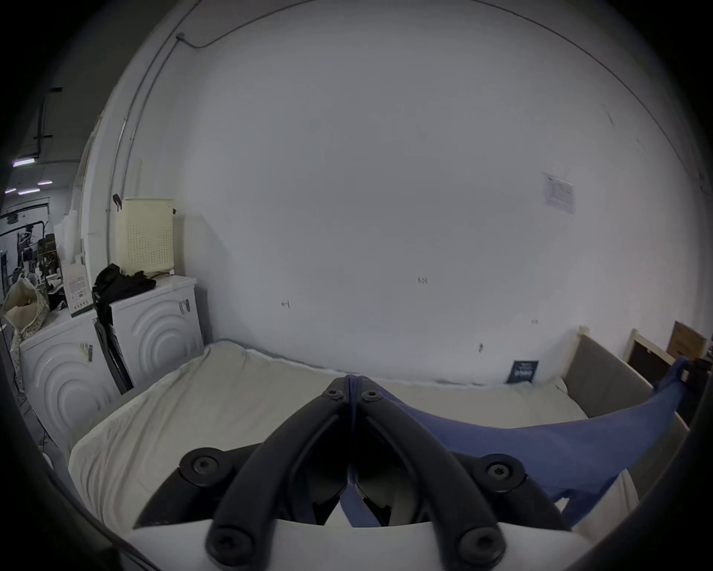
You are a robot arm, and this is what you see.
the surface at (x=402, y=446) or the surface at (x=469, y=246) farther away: surface at (x=469, y=246)
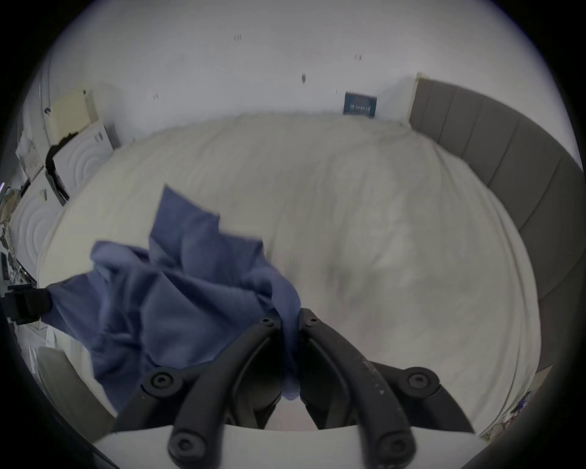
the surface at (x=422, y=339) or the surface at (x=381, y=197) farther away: surface at (x=381, y=197)
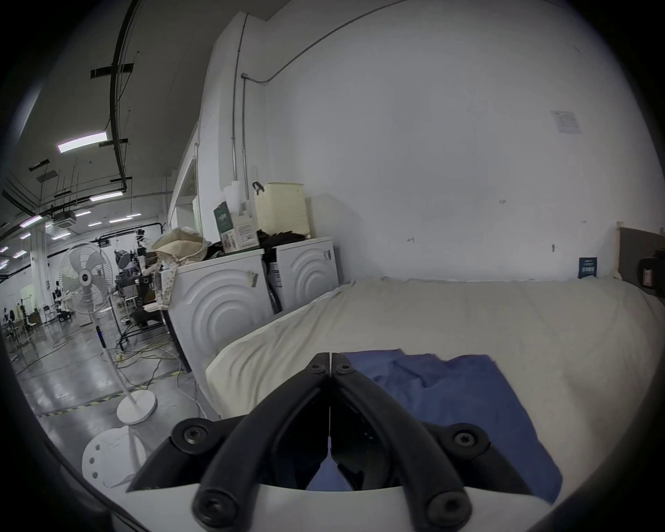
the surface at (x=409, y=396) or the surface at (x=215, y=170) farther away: surface at (x=215, y=170)
